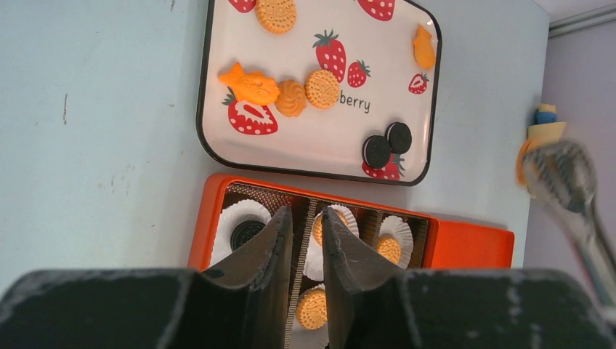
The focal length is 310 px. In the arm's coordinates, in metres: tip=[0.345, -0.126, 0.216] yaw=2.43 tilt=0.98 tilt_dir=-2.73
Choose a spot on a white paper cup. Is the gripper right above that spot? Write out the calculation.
White paper cup: at (245, 211)
Spot straight below the gripper: (213, 190)
Offset right in the picture ~ 0.043 m
Offset up in the picture ~ -0.027 m
Picture right, in the arm's axes = (cos(yaw), sin(yaw)) = (cos(2.43), sin(2.43)) = (-0.757, 0.653)
Picture up, in the arm's axes = (-sin(yaw), cos(yaw)) = (-0.653, -0.757)
Move = offset right * picture right + offset up * picture up = 0.043 * (-0.757, 0.653) + (-0.027) * (-0.653, -0.757) = (-0.015, 0.049) m
Target = tip + move = (0.345, -0.126) + (-0.015, 0.049) = (0.330, -0.077) m
Length of the move = sqrt((-0.015)**2 + 0.049**2) = 0.051 m
Lined up (within 0.02 m)? 0.051 >= 0.02, so no
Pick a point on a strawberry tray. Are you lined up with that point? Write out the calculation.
Strawberry tray: at (349, 38)
Spot straight below the gripper: (213, 190)
Offset right in the picture ~ 0.188 m
Offset up in the picture ~ 0.187 m
Picture right, in the arm's axes = (cos(yaw), sin(yaw)) = (cos(2.43), sin(2.43)) = (-0.757, 0.653)
Picture up, in the arm's axes = (-sin(yaw), cos(yaw)) = (-0.653, -0.757)
Move = offset right * picture right + offset up * picture up = 0.188 * (-0.757, 0.653) + 0.187 * (-0.653, -0.757) = (-0.264, -0.019) m
Target = tip + move = (0.345, -0.126) + (-0.264, -0.019) = (0.081, -0.145) m
Length of the move = sqrt((-0.264)**2 + (-0.019)**2) = 0.265 m
Lined up (within 0.02 m)? 0.265 >= 0.02, so no
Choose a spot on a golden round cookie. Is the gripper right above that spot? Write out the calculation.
Golden round cookie: at (322, 83)
Spot straight below the gripper: (213, 190)
Offset right in the picture ~ 0.139 m
Offset up in the picture ~ 0.121 m
Picture right, in the arm's axes = (cos(yaw), sin(yaw)) = (cos(2.43), sin(2.43)) = (-0.757, 0.653)
Picture up, in the arm's axes = (-sin(yaw), cos(yaw)) = (-0.653, -0.757)
Move = offset right * picture right + offset up * picture up = 0.139 * (-0.757, 0.653) + 0.121 * (-0.653, -0.757) = (-0.184, -0.001) m
Target = tip + move = (0.345, -0.126) + (-0.184, -0.001) = (0.161, -0.127) m
Length of the move = sqrt((-0.184)**2 + (-0.001)**2) = 0.184 m
Lined up (within 0.02 m)? 0.184 >= 0.02, so no
